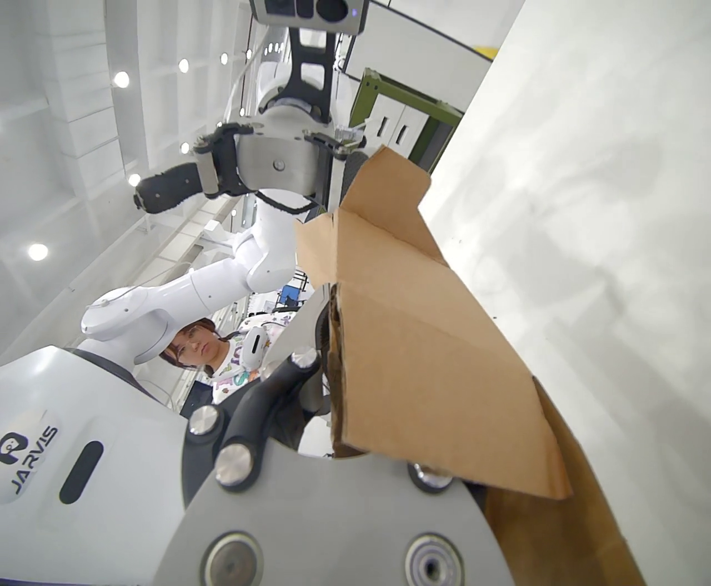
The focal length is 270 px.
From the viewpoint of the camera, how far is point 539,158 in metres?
0.26

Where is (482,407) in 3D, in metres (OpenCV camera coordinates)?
(0.037, 0.036, 0.071)

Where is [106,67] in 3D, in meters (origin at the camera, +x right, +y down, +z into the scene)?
(-3.185, -2.730, 3.123)

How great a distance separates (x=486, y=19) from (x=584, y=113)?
6.267ft

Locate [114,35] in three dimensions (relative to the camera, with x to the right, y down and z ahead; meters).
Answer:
(-3.050, -3.119, 3.022)

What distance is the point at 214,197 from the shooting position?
0.584ft

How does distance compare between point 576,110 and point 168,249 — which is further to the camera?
point 168,249

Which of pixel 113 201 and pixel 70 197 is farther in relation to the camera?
pixel 113 201

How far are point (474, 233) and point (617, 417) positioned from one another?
24.2 cm

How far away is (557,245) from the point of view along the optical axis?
221 mm

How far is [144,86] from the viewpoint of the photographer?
3.59 metres

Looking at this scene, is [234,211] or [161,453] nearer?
[161,453]

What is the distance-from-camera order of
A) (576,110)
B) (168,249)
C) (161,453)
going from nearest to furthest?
(576,110), (161,453), (168,249)

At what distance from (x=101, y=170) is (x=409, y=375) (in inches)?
208.64

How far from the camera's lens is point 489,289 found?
0.29 m

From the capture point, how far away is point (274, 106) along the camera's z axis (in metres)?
0.22

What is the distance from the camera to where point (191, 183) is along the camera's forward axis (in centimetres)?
15.8

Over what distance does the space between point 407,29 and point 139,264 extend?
5.26 metres

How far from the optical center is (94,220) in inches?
144.67

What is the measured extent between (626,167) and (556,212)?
0.06m

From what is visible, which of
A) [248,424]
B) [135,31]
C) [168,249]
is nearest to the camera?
[248,424]

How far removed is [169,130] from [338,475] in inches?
230.69

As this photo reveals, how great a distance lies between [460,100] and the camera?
1.15 meters
